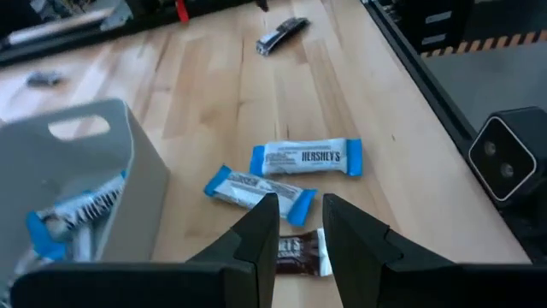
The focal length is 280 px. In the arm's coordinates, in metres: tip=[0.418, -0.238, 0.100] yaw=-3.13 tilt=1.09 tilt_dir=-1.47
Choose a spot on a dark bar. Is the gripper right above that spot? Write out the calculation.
Dark bar: pixel (298, 253)
Going straight down, the gripper lands at: (317, 283)
Offset right in the picture ≈ -0.011 m
Offset up in the picture ≈ 0.017 m
Picture right, in the arm's axes = (cos(yaw), sin(yaw)) = (cos(-3.13), sin(-3.13)) = (-1.000, -0.012)
Picture up, in the arm's axes = (-sin(yaw), cos(yaw)) = (0.012, -1.000)
Move = offset right * picture right + offset up * picture up = -0.011 * (-1.000, -0.012) + 0.017 * (0.012, -1.000) = (0.011, -0.017) m
Target = tip + move = (0.418, -0.238) + (0.011, -0.017) = (0.429, -0.255) m
Distance to move = sqrt(0.011^2 + (-0.017)^2) = 0.02025 m
Lined up (within 0.02 m)? 0.02025 >= 0.02, so no
